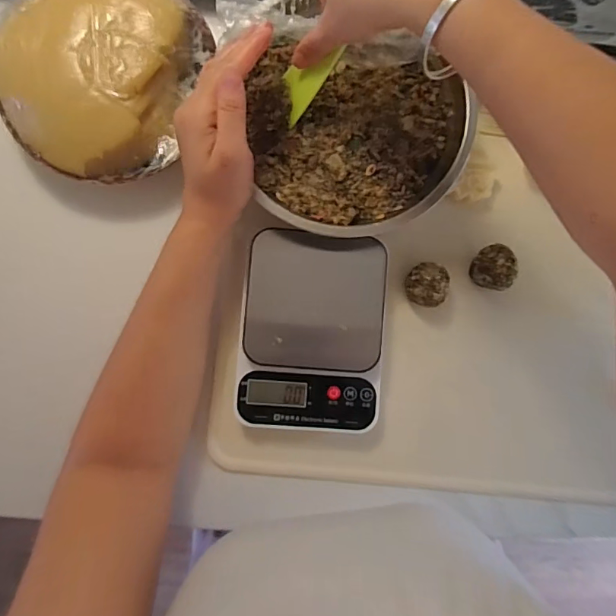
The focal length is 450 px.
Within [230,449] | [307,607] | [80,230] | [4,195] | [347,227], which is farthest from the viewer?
[80,230]

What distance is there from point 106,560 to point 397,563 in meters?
0.193

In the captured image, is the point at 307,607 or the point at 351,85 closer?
the point at 307,607

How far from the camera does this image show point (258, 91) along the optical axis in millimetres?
388

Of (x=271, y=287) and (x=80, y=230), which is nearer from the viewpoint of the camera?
(x=271, y=287)

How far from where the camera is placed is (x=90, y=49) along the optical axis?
370mm

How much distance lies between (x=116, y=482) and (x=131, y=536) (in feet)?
0.128

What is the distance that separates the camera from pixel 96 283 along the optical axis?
0.564m

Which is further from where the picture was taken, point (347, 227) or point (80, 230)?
point (80, 230)

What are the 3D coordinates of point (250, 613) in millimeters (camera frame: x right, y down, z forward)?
(-34, 180, 267)

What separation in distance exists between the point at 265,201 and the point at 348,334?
13.5 cm

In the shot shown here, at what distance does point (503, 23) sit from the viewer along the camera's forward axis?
0.786 feet

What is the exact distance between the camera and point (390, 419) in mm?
426

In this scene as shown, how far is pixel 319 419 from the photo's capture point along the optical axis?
40.9 cm

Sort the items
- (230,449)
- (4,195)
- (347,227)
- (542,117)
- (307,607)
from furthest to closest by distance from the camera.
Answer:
(4,195) → (230,449) → (347,227) → (307,607) → (542,117)

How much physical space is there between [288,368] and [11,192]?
351 millimetres

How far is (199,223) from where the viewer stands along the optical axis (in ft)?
1.161

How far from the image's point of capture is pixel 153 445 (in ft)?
1.169

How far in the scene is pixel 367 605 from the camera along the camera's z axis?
0.260 m

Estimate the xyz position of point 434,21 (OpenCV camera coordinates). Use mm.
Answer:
(71, -160, 253)

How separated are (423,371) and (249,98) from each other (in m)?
0.292

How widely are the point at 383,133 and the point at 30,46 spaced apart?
0.297 metres

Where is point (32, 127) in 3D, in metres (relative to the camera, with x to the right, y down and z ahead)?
(-0.232, -0.152, 0.381)
